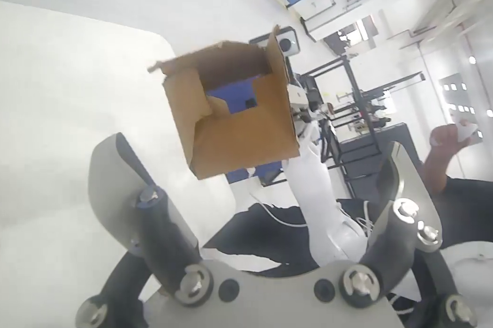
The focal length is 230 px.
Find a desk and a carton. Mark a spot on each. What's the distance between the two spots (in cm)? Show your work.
Desk: at (57, 73), depth ~ 39.6 cm
Carton: at (242, 135), depth ~ 16.2 cm
Gap across the image ~ 40.5 cm
Depth gap = 39.6 - 16.2 = 23.4 cm
Distance = sqrt(gap across the image**2 + depth gap**2) = sqrt(40.5**2 + 23.4**2) = 46.8 cm
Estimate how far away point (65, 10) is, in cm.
107.1
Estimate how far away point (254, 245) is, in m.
0.898
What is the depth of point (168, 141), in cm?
57.0
